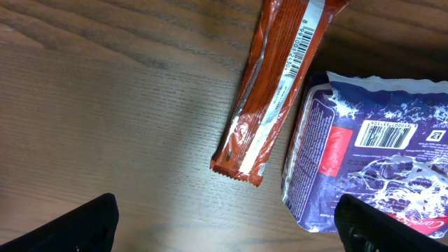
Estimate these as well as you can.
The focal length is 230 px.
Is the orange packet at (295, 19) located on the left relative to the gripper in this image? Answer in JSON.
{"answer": false}

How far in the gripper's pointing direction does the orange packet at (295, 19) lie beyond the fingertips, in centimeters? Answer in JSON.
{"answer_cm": 7.6}

